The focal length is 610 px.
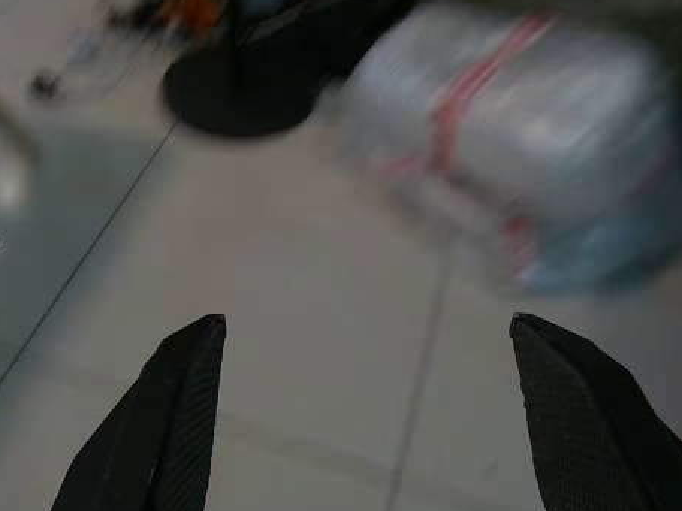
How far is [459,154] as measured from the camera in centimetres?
81.8

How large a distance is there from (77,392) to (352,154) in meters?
0.542

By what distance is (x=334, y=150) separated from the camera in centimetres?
103.8

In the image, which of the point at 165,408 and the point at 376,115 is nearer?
the point at 165,408

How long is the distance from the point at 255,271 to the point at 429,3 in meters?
0.485

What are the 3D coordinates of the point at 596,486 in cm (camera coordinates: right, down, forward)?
(3.3, 3.0, 8.0)

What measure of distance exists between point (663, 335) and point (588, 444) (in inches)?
35.85

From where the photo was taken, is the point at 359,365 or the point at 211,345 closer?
the point at 211,345

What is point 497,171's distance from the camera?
803 millimetres

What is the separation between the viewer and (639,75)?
80.7 cm

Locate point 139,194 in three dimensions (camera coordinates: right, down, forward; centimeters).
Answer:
(-33.4, -10.0, 99.9)

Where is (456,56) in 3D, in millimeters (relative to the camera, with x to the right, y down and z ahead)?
(156, -271, 843)

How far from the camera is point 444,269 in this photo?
3.051ft

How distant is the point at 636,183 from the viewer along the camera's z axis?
2.814 feet

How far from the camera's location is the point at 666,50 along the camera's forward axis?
891 mm

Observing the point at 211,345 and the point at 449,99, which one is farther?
the point at 449,99

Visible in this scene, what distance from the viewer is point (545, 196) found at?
0.814 meters

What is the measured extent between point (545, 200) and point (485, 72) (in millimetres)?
187

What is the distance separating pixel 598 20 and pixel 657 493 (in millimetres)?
932

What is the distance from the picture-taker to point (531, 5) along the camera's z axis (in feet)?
2.924

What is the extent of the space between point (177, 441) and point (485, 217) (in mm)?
833
